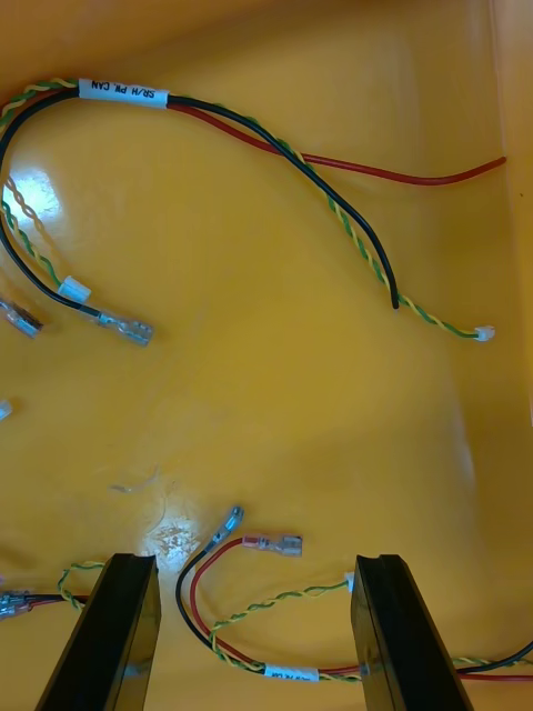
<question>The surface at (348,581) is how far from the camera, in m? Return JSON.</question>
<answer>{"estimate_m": 0.173}</answer>
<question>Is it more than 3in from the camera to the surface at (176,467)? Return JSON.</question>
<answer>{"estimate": true}</answer>
